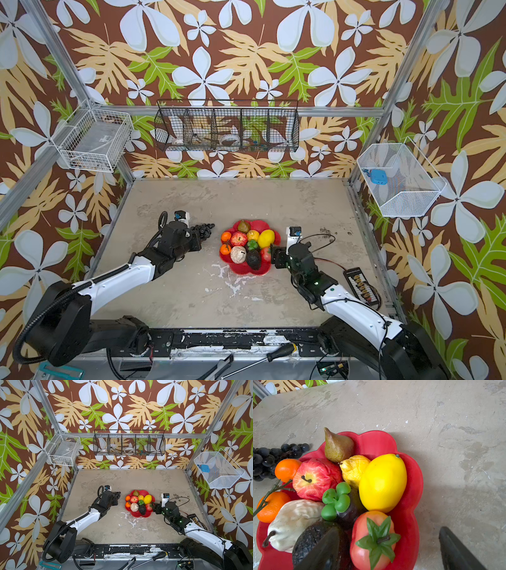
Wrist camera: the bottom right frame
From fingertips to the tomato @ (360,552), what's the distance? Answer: The distance separating the tomato @ (360,552) from the fingertips is 2.8 inches.
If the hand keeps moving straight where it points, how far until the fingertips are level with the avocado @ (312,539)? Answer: Moving straight along its axis, the tool tip reaches the level of the avocado @ (312,539) after 1.4 inches.
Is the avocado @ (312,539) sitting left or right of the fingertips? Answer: To center on the avocado @ (312,539), the arm must translate left.
